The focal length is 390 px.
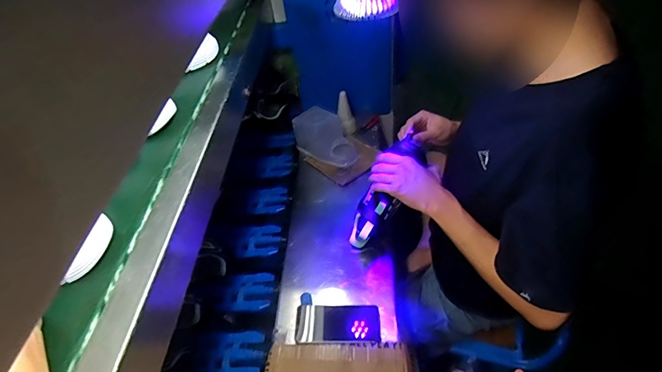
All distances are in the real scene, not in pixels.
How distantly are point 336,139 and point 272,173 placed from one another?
21.9 centimetres

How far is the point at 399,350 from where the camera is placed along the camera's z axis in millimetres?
692

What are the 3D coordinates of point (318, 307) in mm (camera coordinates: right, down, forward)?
(-26, 247, 784)

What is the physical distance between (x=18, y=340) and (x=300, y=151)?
0.894 metres

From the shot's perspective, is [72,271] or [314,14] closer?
[72,271]

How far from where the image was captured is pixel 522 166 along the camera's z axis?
2.066 ft

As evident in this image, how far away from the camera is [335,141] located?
3.627 feet

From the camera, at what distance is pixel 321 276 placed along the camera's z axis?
0.846 meters

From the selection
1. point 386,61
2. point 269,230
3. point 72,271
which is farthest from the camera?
point 386,61

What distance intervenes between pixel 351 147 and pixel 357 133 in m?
0.096

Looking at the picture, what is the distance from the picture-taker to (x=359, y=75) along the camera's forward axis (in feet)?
3.933

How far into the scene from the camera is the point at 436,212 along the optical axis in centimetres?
68.1

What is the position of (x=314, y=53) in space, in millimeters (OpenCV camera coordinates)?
(-48, -397, 1154)

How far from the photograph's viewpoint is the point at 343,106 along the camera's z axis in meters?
1.136

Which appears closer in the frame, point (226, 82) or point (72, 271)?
point (72, 271)

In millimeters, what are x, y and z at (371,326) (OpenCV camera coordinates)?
(77, 266, 730)

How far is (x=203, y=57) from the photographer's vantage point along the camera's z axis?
0.750 m

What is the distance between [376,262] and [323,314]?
15.9 centimetres

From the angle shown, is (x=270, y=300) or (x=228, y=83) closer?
(x=228, y=83)

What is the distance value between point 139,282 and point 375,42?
3.116 feet

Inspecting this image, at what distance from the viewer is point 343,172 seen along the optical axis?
105.7cm

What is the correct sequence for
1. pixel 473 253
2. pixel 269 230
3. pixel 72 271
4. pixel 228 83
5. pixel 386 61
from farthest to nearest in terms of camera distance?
pixel 386 61 > pixel 269 230 > pixel 228 83 > pixel 473 253 > pixel 72 271

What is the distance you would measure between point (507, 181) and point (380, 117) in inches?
26.98
